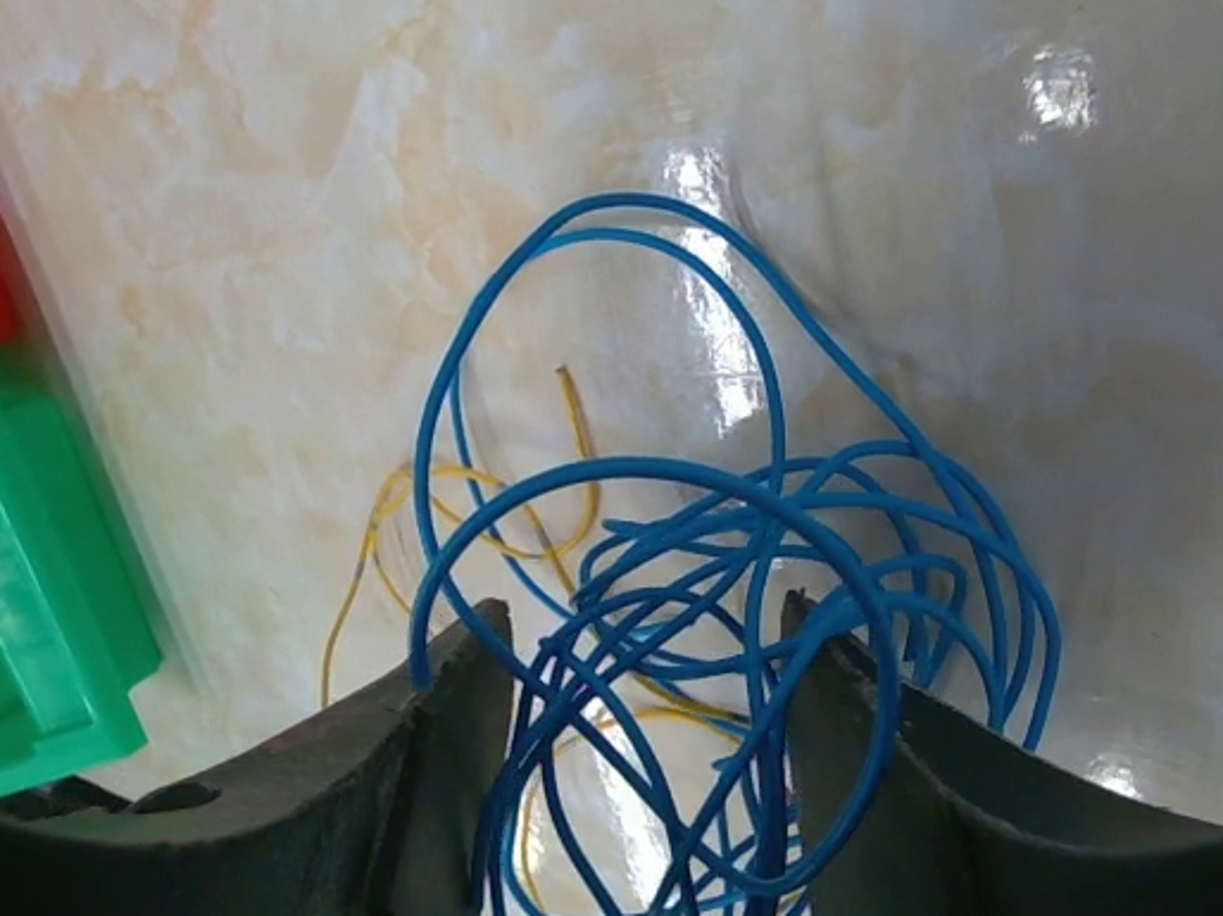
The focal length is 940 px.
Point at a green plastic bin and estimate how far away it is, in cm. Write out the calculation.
Pixel: (34, 643)
Opposite edges: (35, 369), (35, 783)
Apparent size = 783 - 369 = 414 px
Real size ~ 12.9 cm
Depth = focal length * real size / apparent size = 940 * 12.9 / 414 = 29.3 cm
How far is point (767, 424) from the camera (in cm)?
14.9
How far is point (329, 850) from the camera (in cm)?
6.6
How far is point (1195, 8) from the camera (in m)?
0.099
